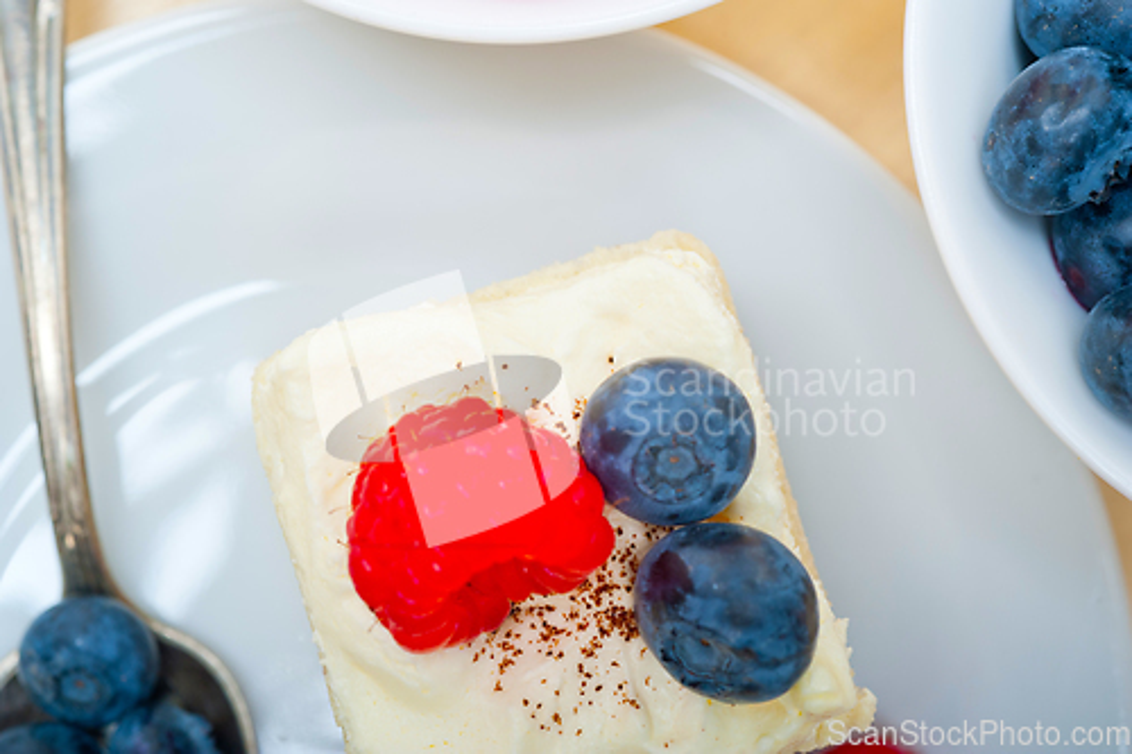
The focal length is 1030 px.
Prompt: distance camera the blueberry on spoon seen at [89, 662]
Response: About 10 centimeters

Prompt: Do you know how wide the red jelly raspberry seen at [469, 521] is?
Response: About 2 centimeters

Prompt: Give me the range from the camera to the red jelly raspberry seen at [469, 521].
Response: About 8 centimeters

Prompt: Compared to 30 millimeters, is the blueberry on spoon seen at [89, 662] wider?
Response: No

